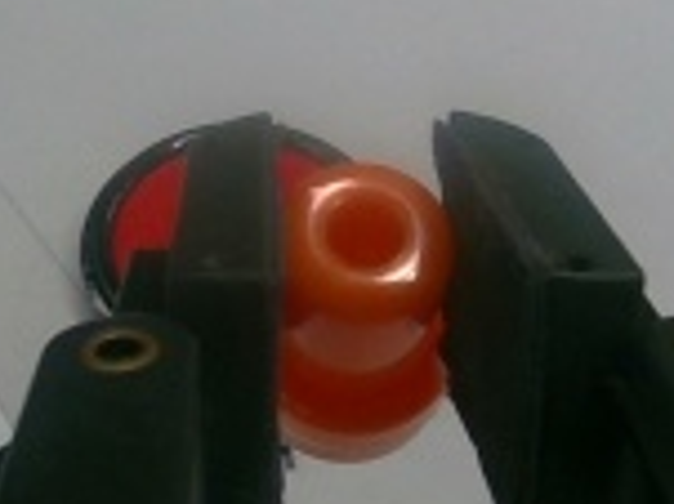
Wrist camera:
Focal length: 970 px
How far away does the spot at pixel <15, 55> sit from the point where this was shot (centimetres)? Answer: 26.6 cm.
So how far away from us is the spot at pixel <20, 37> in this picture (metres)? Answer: 0.271 m.
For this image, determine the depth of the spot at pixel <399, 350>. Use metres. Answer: 0.097 m.
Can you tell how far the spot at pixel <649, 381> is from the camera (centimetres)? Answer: 7.1 cm.
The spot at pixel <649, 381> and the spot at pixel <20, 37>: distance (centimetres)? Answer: 24.0 cm.
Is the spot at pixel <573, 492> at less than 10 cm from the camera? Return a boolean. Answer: True
